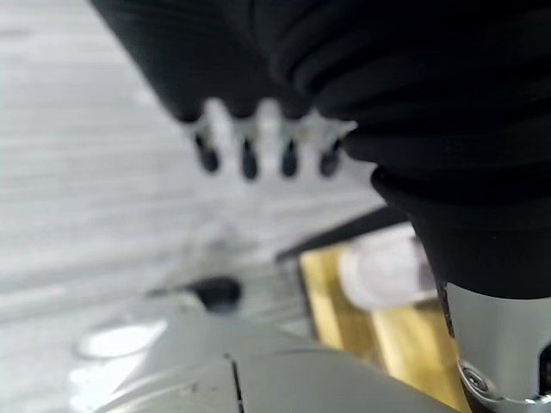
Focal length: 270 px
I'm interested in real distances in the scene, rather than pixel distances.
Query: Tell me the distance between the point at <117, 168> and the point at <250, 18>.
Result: Approximately 591 millimetres.
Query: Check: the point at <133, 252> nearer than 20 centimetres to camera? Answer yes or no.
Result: no
